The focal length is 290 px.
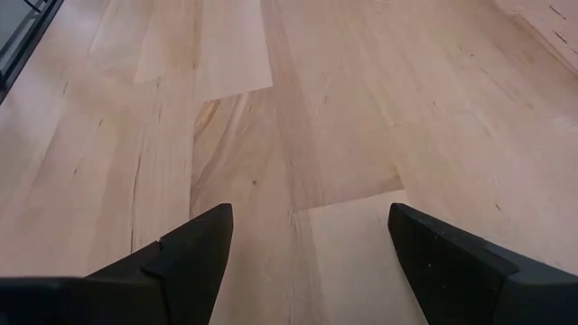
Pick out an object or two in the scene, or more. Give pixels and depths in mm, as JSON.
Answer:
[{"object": "bench", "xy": [325, 118], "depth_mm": 146}]

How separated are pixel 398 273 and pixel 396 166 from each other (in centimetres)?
4.4

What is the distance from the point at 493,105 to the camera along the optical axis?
0.133 meters

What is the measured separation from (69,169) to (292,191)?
124 millimetres

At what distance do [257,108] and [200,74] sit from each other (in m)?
0.053

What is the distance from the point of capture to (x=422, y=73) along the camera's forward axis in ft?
0.495

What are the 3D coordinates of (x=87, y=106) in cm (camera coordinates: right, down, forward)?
(-12.8, -3.6, 18.6)

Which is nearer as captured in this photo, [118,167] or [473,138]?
[473,138]

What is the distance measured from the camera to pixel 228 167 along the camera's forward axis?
0.459ft

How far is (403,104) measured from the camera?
142 mm

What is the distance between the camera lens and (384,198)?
11.8 cm

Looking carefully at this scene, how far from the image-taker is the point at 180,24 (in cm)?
22.2

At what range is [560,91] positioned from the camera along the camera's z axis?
0.427ft

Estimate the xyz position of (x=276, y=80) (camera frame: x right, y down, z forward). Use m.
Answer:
(-0.006, -0.047, 0.168)

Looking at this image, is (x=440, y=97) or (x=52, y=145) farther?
(x=52, y=145)

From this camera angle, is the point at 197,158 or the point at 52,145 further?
the point at 52,145

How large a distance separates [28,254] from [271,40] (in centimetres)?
17.2

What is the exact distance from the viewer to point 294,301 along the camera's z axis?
10.3cm
